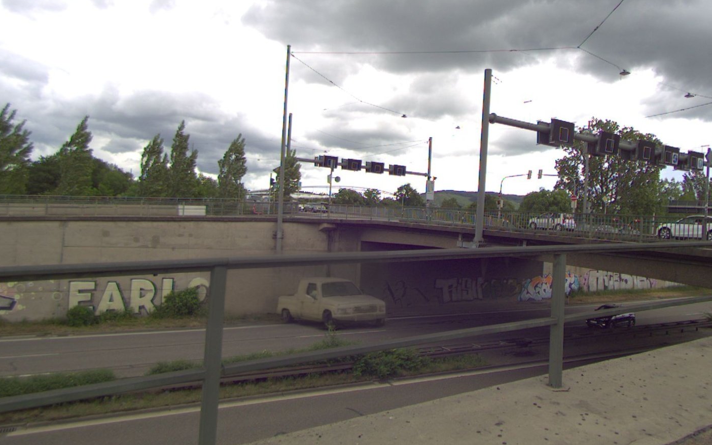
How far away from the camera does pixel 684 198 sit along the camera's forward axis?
3059 inches

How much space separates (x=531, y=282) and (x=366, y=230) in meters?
20.8

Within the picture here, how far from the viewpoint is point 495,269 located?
46.4m

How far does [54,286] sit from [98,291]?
7.59ft

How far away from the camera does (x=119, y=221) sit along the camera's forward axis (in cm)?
3064

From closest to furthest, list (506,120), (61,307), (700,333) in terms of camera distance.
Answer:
(506,120), (61,307), (700,333)

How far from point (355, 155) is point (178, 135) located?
1944 cm

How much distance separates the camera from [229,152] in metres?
45.1

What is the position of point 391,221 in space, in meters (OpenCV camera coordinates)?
(2.34, -0.05, 32.61)

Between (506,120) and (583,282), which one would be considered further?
(583,282)

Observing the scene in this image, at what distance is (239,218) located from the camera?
34197 mm

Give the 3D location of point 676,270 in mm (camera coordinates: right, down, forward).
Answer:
(11933, 1734, 18430)

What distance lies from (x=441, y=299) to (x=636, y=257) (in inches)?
946

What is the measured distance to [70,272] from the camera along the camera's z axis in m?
29.5

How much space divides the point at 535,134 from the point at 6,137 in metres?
35.9

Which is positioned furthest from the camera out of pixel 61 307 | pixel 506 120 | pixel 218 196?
pixel 218 196

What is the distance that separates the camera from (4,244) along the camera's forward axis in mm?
27924

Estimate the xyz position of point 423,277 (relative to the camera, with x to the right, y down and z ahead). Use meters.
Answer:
(5.61, 4.45, 41.76)

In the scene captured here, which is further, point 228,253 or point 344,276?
point 344,276

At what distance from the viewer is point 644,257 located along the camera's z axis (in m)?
19.5

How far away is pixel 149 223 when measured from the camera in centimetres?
3149

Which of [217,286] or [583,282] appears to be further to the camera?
[583,282]

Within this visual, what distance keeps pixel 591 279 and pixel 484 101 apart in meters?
38.3
